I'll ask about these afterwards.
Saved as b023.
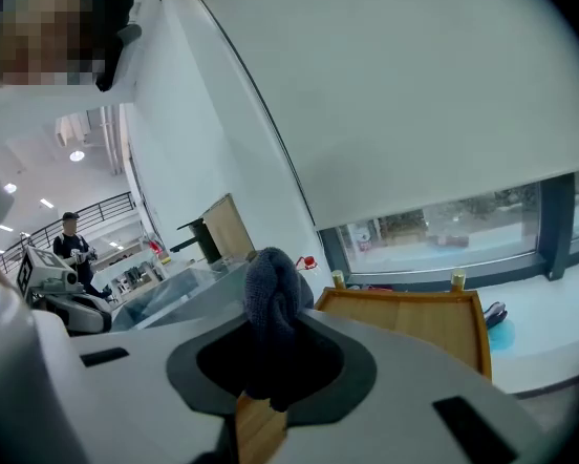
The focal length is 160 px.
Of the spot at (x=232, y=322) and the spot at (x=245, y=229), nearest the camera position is the spot at (x=232, y=322).
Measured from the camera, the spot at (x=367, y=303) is 27 centimetres away.
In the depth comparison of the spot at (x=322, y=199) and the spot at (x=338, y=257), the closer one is the spot at (x=322, y=199).
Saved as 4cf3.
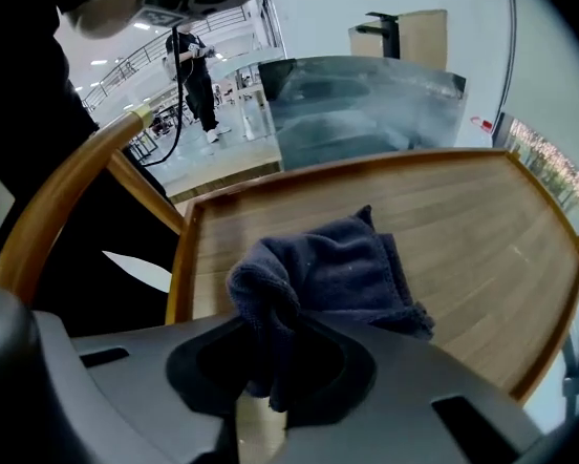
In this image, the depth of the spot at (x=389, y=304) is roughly 11 centimetres.
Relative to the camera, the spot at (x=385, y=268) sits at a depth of 12 centimetres.
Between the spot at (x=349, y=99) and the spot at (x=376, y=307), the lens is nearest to the spot at (x=376, y=307).
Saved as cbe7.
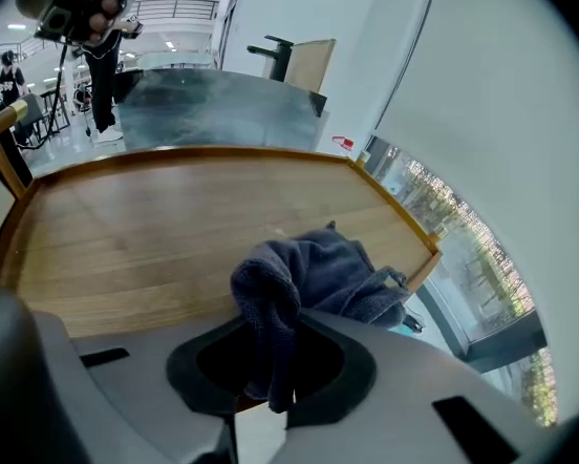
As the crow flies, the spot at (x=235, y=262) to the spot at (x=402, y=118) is 65 centimetres.
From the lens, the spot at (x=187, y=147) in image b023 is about 59 centimetres away.
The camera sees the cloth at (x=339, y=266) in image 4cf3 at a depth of 12 centimetres.
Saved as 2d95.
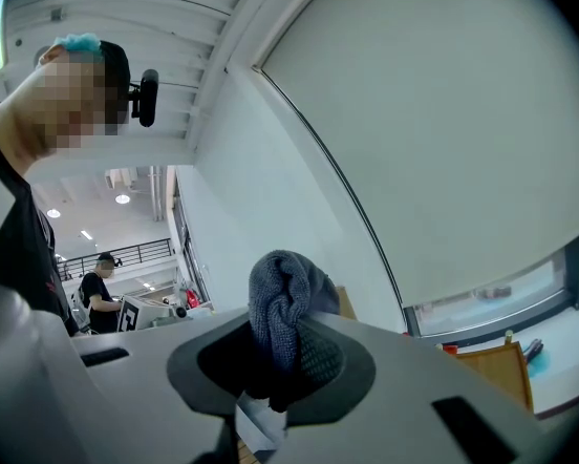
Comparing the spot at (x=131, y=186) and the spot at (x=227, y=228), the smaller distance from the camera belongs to the spot at (x=227, y=228).
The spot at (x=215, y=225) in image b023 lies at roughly 61 centimetres from the camera.
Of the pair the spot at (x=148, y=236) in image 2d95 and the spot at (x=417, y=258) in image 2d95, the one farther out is the spot at (x=148, y=236) in image 2d95.
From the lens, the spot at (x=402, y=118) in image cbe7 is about 40 centimetres away.
